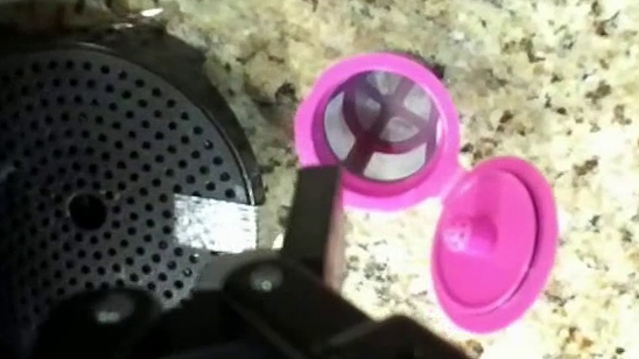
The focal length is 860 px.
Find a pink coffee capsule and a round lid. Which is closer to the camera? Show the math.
Pink coffee capsule: at (374, 117), depth: about 30.1 cm
Round lid: at (499, 216), depth: about 24.3 cm
Compare the depths: 24.3 < 30.1
Closer to the camera: round lid
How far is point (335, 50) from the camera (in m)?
0.307
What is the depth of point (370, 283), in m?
0.332
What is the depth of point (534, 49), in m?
0.299
